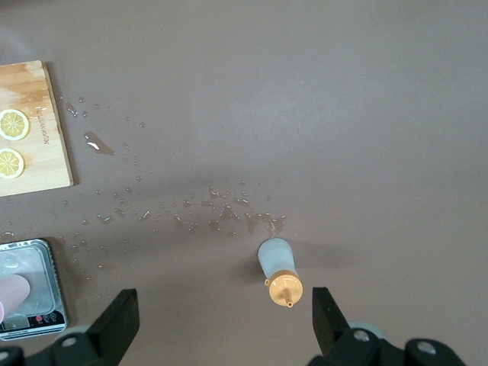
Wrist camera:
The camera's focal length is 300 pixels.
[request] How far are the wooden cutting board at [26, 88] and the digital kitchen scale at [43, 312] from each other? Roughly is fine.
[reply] approximately 442 mm
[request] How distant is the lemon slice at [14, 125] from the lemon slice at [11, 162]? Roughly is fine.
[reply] approximately 73 mm
